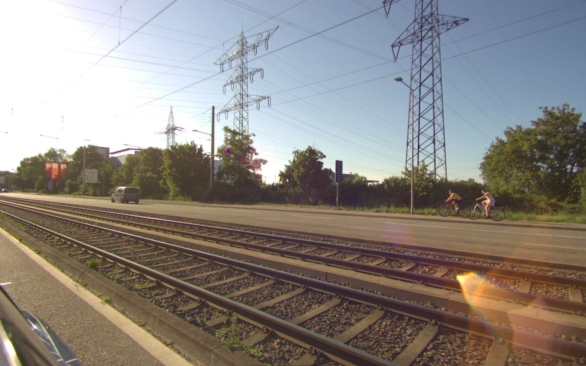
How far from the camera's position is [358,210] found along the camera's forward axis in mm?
23440

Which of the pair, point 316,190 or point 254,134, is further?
point 254,134

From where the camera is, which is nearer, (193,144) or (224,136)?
(224,136)

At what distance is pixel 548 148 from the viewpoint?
2701cm

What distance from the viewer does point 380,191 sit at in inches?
994

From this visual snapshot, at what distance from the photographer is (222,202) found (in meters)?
35.1

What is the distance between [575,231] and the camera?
1225 cm

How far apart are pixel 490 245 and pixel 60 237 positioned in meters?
12.9

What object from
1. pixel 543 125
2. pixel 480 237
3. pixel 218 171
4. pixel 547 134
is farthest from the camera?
pixel 218 171

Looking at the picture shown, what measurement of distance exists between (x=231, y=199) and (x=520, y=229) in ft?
86.9

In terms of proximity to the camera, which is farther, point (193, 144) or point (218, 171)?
point (193, 144)

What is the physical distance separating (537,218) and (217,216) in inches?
701

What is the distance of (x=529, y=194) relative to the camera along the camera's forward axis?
82.5 ft

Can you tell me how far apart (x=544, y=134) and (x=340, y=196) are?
1643cm

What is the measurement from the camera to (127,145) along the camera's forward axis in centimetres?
4906

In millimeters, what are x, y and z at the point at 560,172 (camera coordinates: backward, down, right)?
(-22431, -709, 20038)

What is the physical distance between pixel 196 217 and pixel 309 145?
1573cm

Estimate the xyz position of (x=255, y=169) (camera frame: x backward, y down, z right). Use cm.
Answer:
(-3911, -154, -425)

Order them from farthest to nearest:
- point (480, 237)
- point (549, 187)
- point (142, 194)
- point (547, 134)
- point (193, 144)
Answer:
1. point (193, 144)
2. point (142, 194)
3. point (547, 134)
4. point (549, 187)
5. point (480, 237)

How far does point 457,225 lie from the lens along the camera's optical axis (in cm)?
1427

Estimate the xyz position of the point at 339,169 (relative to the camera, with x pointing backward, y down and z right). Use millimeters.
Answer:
(-25696, -1045, 4294)

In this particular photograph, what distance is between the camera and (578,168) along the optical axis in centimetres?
2415

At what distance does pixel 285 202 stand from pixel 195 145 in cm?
1795
